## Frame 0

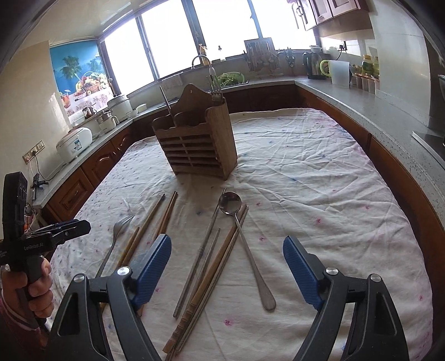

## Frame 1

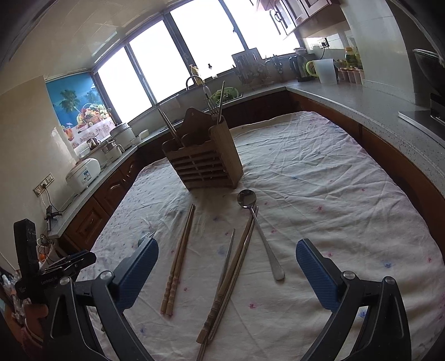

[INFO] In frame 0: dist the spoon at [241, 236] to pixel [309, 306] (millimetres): 127
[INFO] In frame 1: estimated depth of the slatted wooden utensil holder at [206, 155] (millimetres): 340
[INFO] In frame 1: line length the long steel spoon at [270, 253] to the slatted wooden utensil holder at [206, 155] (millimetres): 224
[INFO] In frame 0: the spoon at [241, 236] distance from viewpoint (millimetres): 223
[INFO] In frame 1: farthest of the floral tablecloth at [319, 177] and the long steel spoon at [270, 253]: floral tablecloth
